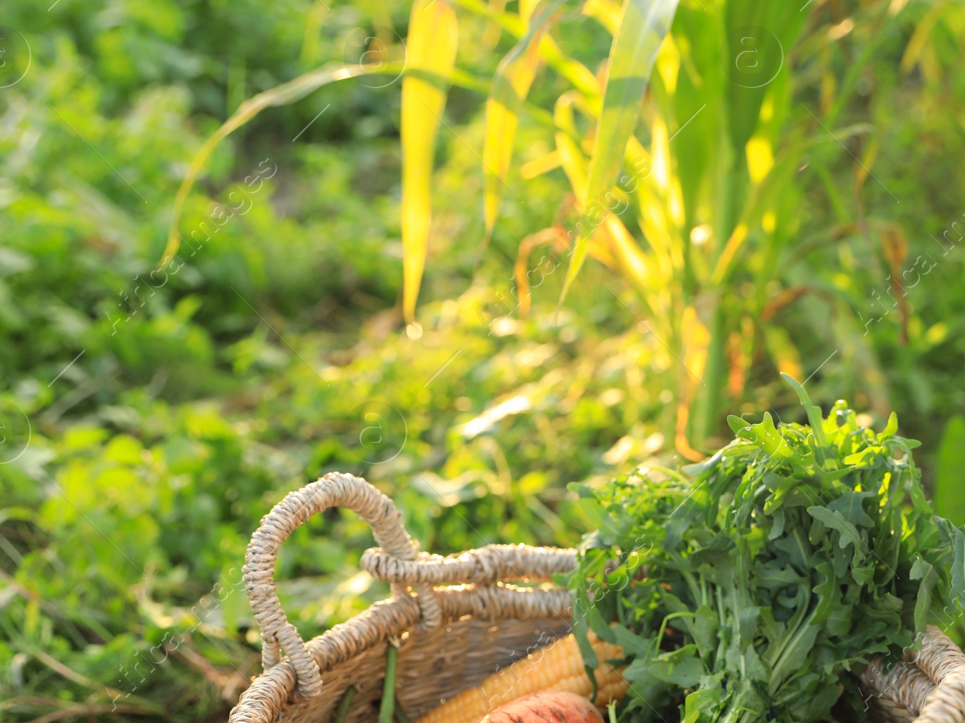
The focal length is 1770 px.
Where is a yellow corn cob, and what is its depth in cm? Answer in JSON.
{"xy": [526, 681], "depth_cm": 87.9}
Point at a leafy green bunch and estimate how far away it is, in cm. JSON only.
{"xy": [761, 621], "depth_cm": 78.8}
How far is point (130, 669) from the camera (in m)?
1.086
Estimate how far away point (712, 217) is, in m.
1.116
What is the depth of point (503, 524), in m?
1.187
